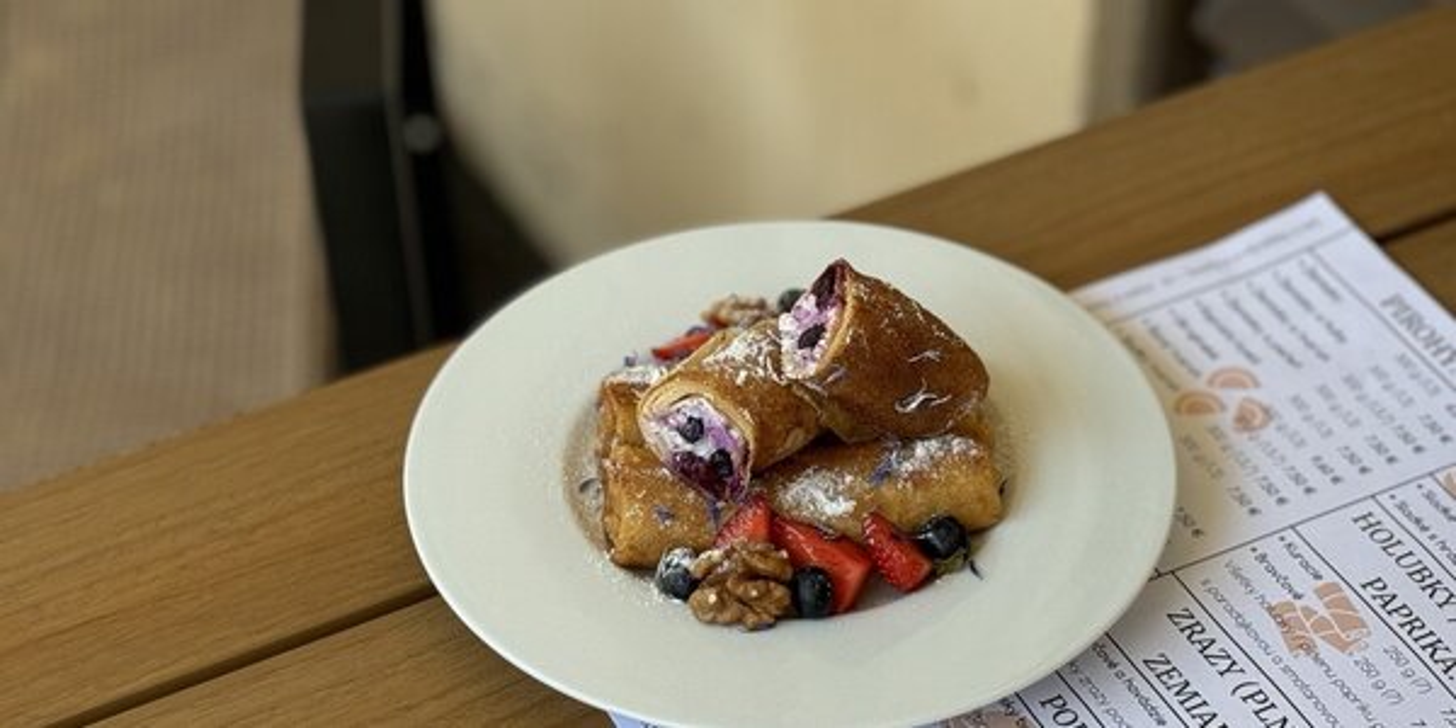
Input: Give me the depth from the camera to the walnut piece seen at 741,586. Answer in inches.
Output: Depth: 38.7 inches.
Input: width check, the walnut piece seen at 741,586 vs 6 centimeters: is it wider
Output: no
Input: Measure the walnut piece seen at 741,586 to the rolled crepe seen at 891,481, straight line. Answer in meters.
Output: Estimated: 0.068 meters.
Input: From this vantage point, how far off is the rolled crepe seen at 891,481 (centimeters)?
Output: Looks like 101.3 centimeters.
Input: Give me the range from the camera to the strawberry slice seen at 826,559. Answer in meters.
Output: Somewhere near 1.000 meters.
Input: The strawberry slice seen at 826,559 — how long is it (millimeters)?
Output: close to 38 millimeters
